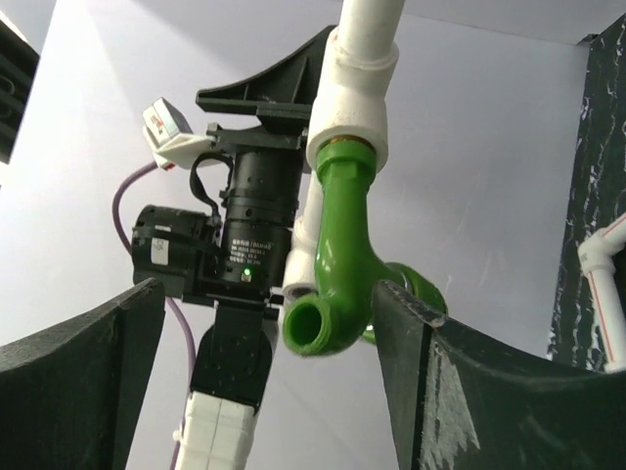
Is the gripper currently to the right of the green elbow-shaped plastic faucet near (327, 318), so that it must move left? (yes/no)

No.

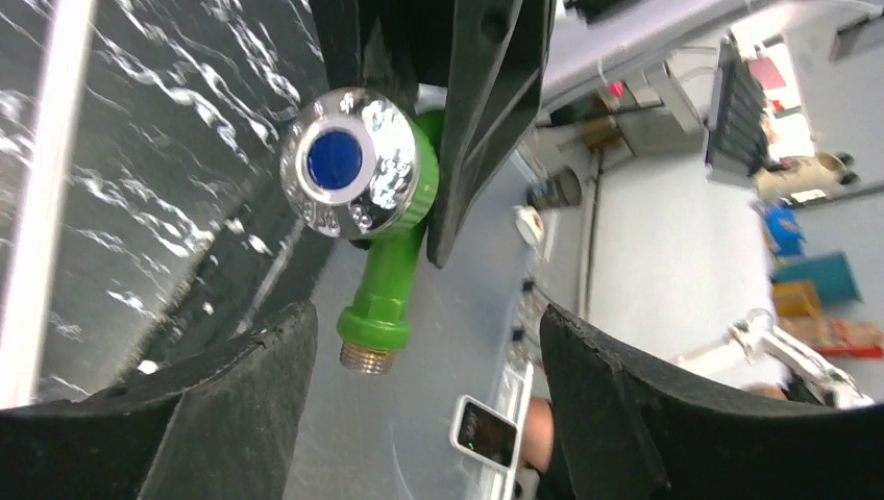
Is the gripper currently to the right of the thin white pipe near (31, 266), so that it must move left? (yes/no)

Yes.

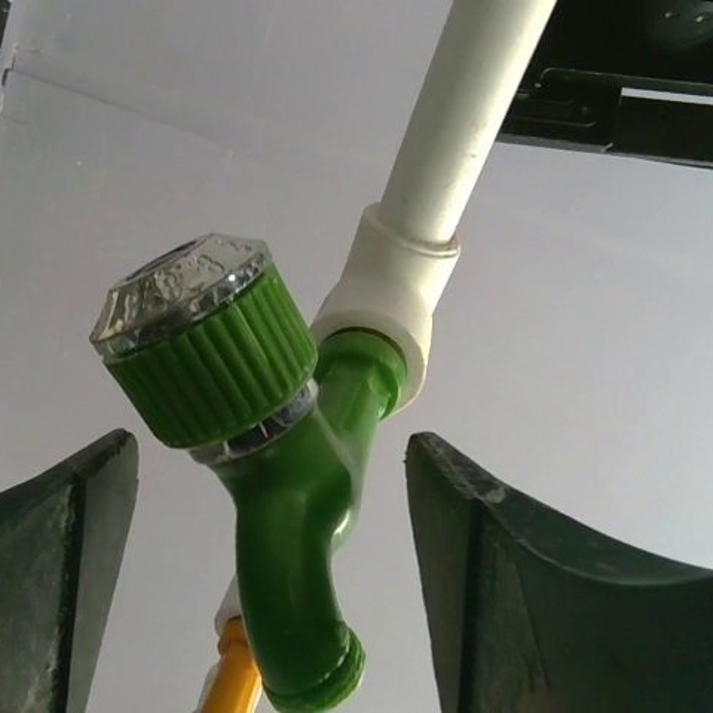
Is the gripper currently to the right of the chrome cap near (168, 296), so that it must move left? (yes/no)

Yes.

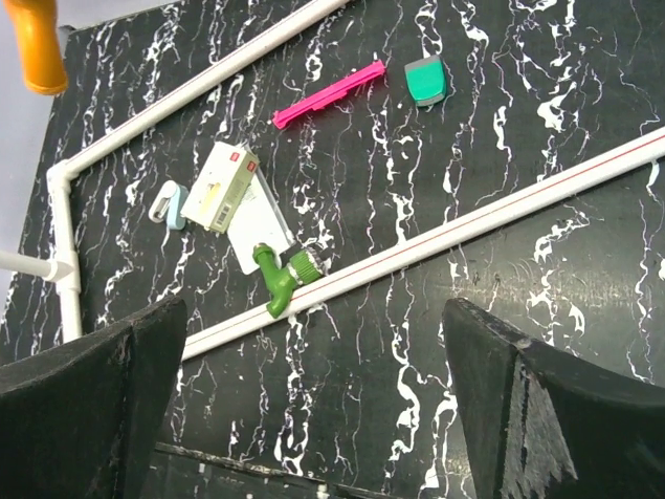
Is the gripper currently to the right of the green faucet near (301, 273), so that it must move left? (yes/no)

Yes.

